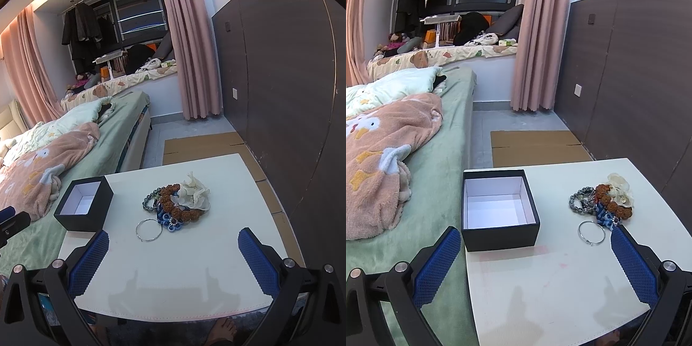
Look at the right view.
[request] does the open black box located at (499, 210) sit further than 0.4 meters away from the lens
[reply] No
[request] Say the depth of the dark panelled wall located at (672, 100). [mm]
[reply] 573 millimeters
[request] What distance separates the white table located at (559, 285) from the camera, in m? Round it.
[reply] 0.23 meters
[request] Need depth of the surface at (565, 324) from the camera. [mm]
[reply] 181 millimeters
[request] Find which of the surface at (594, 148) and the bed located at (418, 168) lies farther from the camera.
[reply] The surface at (594, 148)
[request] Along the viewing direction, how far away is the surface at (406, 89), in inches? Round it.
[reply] 26 inches
